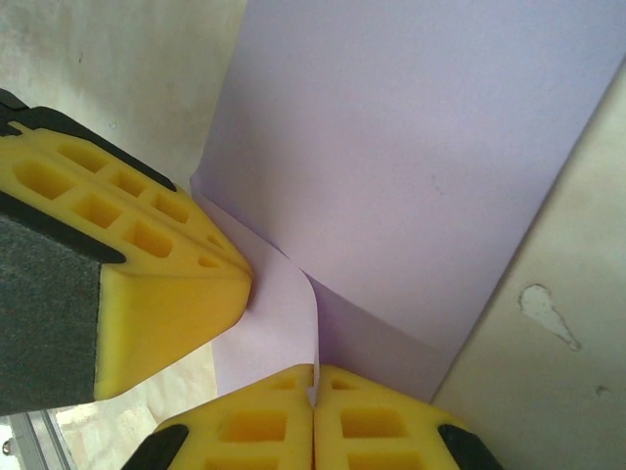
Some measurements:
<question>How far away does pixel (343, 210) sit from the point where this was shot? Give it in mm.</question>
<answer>92 millimetres</answer>
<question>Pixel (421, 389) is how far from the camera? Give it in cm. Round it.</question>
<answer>8 centimetres</answer>
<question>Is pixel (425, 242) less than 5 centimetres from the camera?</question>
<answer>no</answer>
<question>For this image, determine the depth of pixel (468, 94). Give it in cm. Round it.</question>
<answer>7 centimetres</answer>
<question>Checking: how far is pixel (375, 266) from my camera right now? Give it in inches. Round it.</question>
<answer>3 inches</answer>
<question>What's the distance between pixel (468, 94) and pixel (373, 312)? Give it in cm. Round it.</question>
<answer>5 centimetres</answer>
